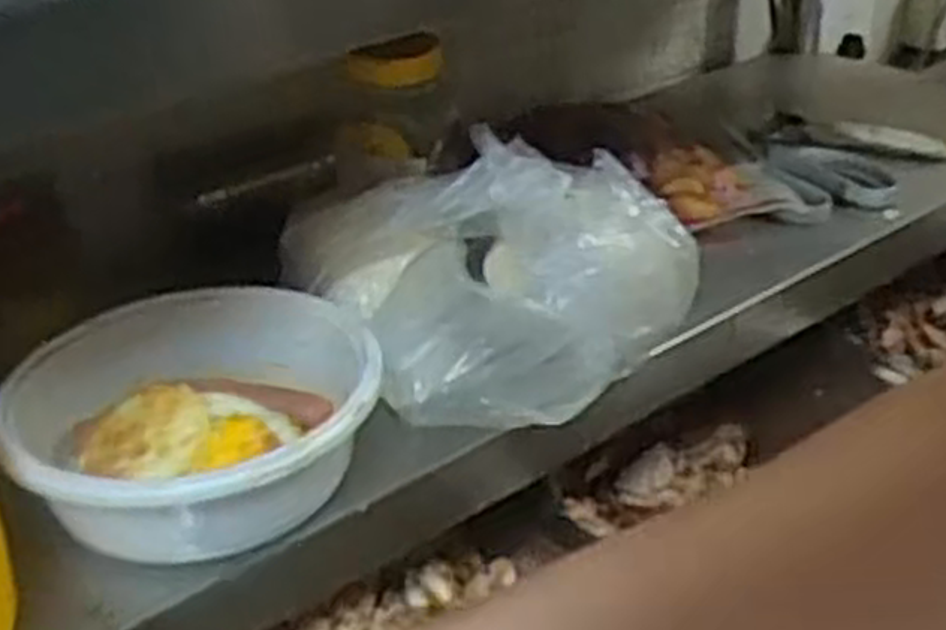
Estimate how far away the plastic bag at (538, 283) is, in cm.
59.8
